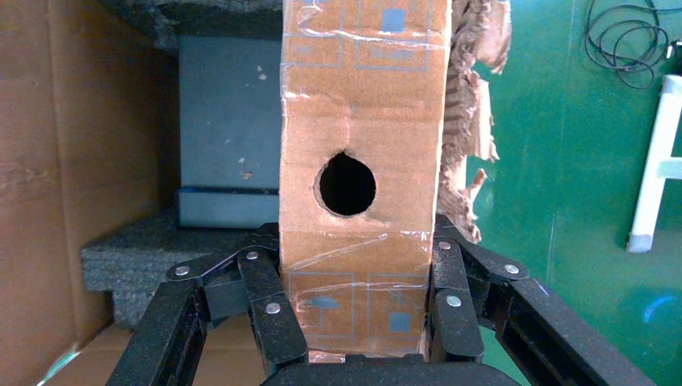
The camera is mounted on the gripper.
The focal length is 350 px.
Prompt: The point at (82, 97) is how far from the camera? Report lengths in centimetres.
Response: 30.8 centimetres.

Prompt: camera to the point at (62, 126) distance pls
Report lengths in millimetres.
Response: 290 millimetres.

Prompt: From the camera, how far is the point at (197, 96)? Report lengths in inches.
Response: 14.6 inches.

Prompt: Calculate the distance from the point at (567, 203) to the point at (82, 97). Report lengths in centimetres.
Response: 51.6 centimetres.

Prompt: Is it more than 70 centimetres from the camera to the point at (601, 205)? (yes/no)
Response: No.

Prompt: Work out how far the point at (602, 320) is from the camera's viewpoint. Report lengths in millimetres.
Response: 452 millimetres.

